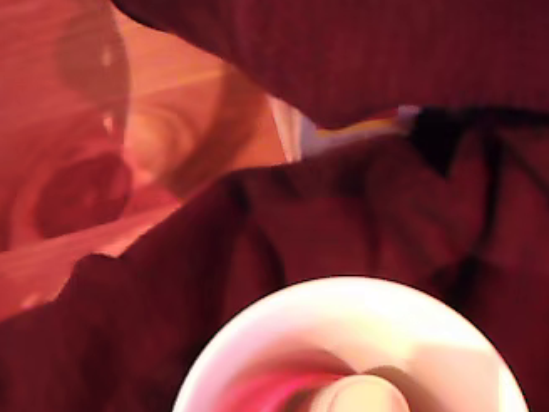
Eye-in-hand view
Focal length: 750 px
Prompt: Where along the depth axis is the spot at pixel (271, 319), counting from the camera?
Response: Maybe 17.3 centimetres.

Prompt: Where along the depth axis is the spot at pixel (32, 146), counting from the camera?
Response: Maybe 28.7 centimetres.

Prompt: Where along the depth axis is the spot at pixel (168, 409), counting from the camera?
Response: Maybe 23.1 centimetres.

